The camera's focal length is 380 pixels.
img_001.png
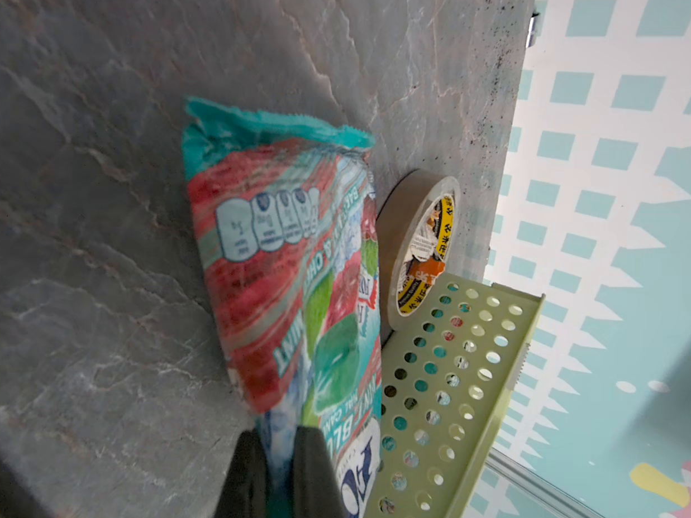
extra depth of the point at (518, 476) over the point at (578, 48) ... 0.53 metres
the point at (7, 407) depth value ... 0.08 metres
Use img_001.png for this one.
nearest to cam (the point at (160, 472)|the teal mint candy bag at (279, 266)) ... The teal mint candy bag at (279, 266)
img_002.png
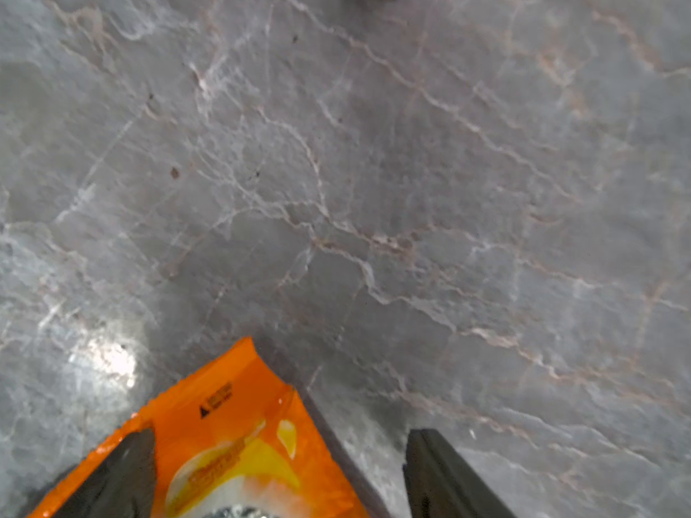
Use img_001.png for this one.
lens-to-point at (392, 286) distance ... 0.23 metres
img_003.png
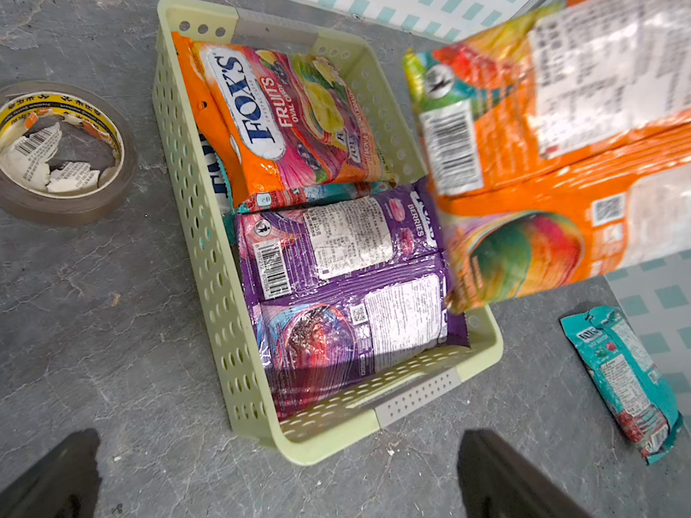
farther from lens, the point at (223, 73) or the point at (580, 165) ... The point at (223, 73)
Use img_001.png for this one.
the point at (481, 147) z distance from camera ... 0.36 metres
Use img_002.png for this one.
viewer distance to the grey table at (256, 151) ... 0.09 metres
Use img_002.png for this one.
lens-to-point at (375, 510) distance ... 0.11 metres
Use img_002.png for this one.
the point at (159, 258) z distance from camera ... 0.09 metres
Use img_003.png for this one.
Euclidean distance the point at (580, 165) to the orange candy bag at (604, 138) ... 0.01 metres
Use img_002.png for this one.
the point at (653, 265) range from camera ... 0.12 metres
